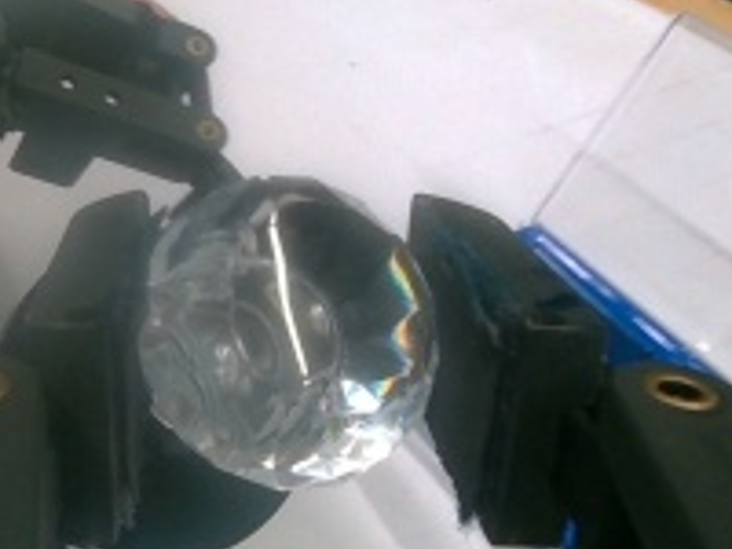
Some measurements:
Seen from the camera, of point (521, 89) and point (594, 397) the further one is point (521, 89).
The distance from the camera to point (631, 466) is 6.9 cm.
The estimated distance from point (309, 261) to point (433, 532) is 15.6 cm.
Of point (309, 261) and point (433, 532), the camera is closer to point (309, 261).
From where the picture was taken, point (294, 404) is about 8.3 cm away.
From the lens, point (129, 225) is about 9.0 cm away.
